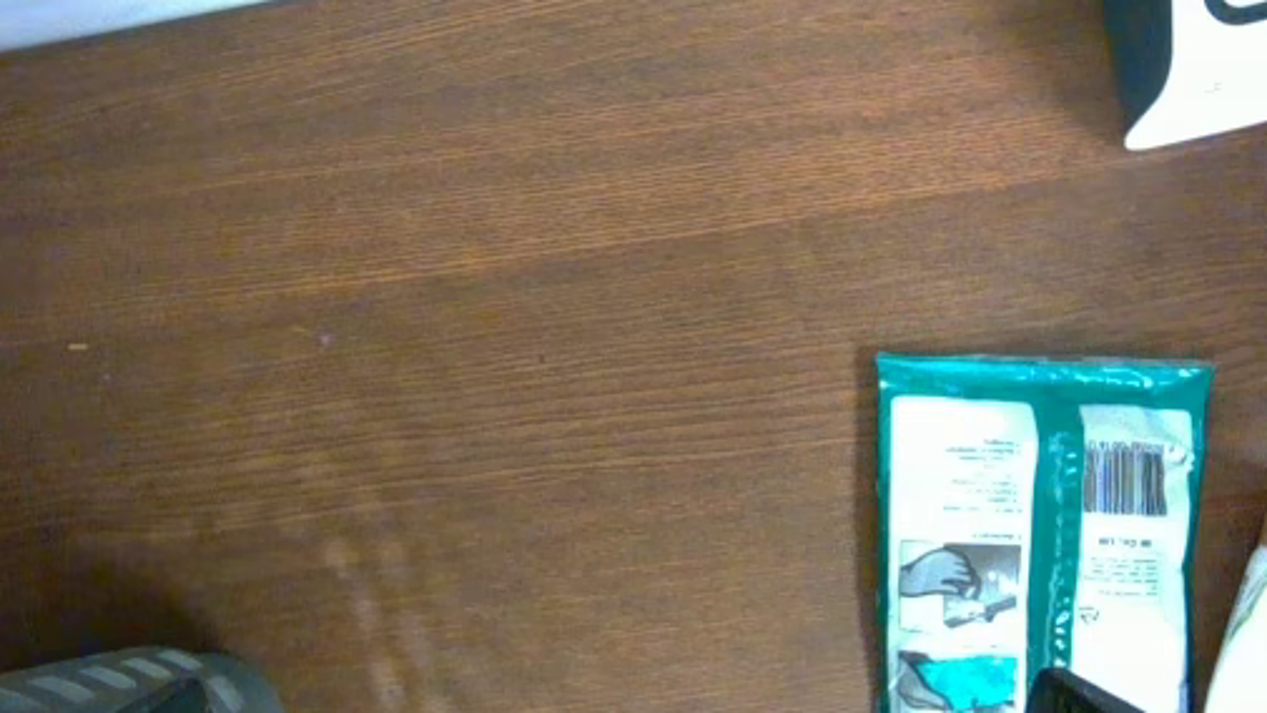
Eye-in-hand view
I need the width of the barcode. Answer in mm.
That'd be about 33 mm.
What depth would a depth sensor at the camera report for the green packet, in mm?
The depth is 346 mm.
